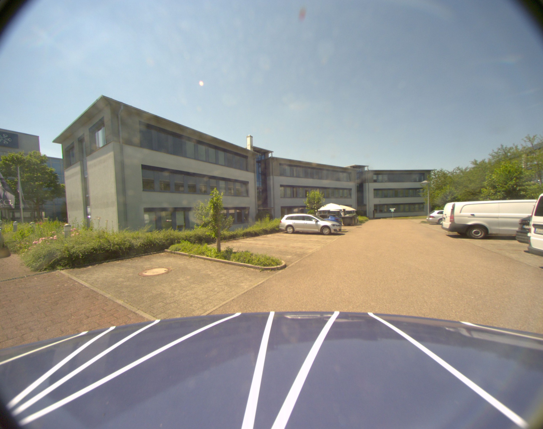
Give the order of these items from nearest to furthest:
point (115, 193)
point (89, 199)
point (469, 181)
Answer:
1. point (115, 193)
2. point (89, 199)
3. point (469, 181)

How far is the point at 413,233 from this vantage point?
43.7 ft

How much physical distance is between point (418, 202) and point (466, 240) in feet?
125

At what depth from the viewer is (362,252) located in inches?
309

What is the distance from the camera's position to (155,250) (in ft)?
24.5

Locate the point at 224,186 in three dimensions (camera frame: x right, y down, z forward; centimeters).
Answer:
(-530, -334, 2108)

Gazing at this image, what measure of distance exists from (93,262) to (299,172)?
95.3 ft

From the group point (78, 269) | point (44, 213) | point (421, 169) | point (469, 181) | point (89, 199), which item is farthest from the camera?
point (421, 169)

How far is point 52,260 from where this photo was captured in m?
5.31

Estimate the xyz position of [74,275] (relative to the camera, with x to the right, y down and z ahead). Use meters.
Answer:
(-5.38, 1.60, 5.16)

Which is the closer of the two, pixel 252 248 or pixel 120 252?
pixel 120 252

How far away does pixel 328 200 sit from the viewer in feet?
111

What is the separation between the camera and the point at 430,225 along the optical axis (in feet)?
60.8

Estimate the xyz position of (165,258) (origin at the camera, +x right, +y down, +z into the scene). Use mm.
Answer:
(-4005, 1557, 7140)

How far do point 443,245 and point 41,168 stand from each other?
44677 millimetres

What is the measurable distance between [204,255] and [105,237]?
430cm

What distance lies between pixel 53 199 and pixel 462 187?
2253 inches

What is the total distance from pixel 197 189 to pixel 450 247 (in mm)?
18261

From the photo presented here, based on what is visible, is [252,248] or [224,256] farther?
[252,248]

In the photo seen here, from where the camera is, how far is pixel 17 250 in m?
7.57

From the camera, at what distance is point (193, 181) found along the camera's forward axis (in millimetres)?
17908

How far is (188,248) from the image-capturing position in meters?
7.71

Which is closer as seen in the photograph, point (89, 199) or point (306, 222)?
point (306, 222)
